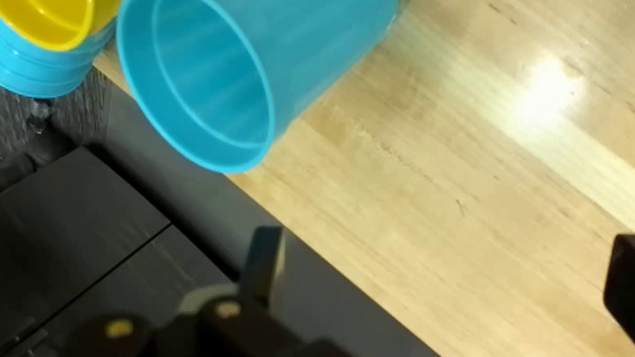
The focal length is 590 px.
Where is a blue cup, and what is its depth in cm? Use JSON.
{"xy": [247, 32], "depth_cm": 18.9}
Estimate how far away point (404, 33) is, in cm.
29.3
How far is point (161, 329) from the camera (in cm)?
11.4
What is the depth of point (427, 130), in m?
0.317
